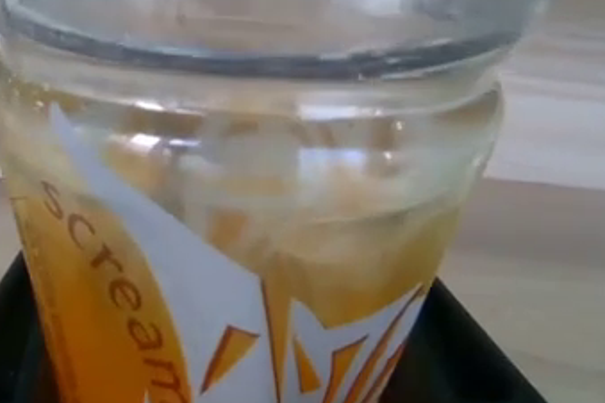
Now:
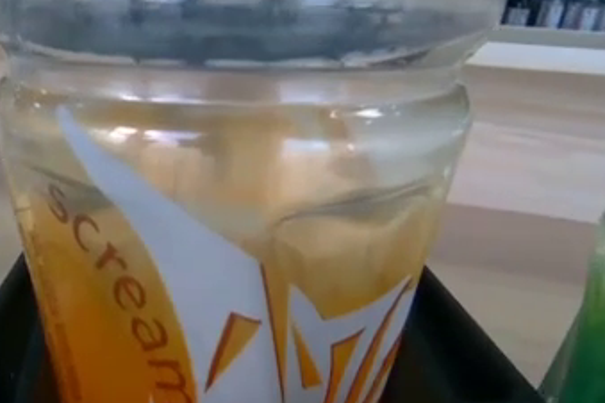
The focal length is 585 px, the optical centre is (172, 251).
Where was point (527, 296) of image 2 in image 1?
[479, 283]
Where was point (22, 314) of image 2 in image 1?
on the gripper
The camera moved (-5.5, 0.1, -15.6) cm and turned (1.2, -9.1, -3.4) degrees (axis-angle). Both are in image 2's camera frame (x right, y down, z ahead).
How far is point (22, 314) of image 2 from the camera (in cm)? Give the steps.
Same point in image 1: it moves with the camera, so can't triangulate
Depth by eye ≈ 9.8 cm
